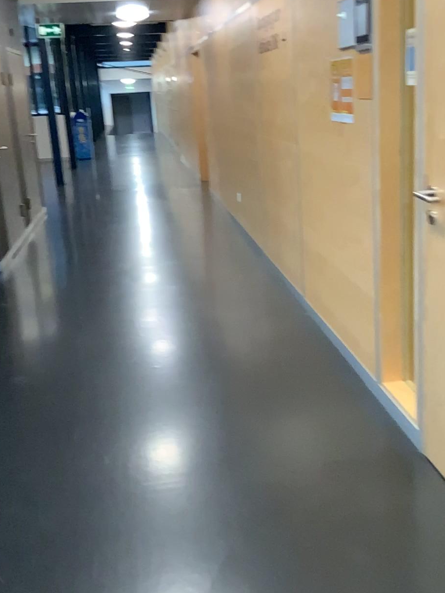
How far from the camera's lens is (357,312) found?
376 centimetres

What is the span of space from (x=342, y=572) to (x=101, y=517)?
0.88 meters

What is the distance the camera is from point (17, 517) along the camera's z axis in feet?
9.13

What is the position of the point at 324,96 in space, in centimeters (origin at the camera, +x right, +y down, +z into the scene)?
(53, -103, 401)

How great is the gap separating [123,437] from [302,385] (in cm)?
93

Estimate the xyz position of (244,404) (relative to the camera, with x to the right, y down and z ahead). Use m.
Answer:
(0.10, 0.50, 3.61)

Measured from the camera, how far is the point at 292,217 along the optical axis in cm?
498

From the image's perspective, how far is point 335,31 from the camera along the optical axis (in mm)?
3680

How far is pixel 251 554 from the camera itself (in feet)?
8.07

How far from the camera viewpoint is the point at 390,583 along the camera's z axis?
7.43 feet

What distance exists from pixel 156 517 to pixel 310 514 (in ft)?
1.75

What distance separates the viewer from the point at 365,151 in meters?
3.46

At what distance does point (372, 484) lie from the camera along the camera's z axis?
111 inches

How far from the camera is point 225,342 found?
4.47 meters

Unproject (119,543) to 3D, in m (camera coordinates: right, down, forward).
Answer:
(-0.34, 0.81, 2.57)
